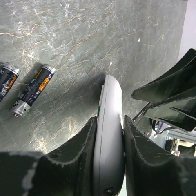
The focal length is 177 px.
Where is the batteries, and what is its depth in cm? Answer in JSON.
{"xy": [32, 90], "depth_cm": 12.0}
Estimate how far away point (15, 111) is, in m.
0.114
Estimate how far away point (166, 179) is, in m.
0.034
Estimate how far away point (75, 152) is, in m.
0.075
